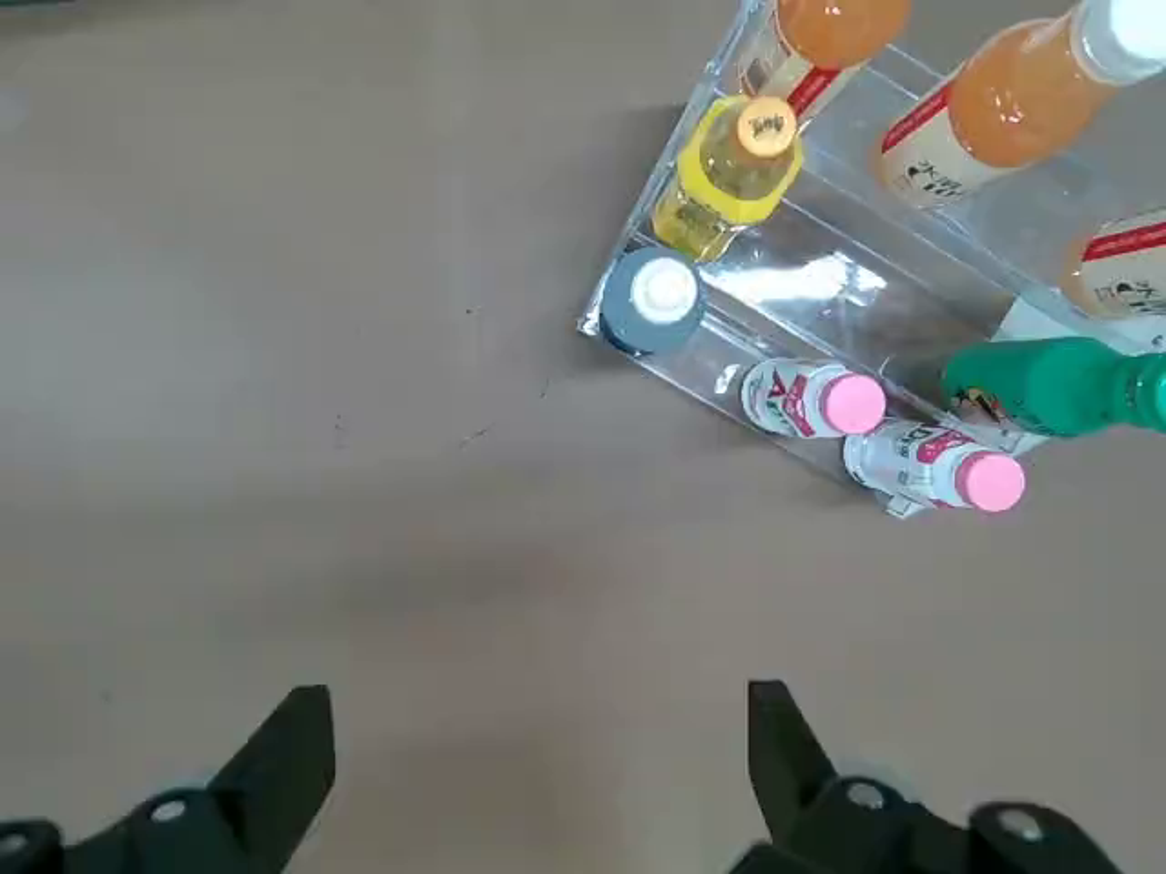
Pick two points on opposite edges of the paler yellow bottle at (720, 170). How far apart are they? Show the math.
True span ≈ 6.0 cm
Edges: (683, 147), (776, 204)
Apparent span = √((776 - 683)² + (204 - 147)²) = 109 px
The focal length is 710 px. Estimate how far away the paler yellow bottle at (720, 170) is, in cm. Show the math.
Depth = focal length · true span / apparent span = 710 · 6.0 / 109 = 39.1 cm
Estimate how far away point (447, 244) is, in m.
0.64
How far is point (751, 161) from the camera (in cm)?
34.1
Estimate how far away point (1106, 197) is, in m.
0.45
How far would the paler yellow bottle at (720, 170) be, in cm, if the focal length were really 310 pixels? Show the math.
Depth = focal length · true span / apparent span = 310 · 6.0 / 109 = 17.1 cm
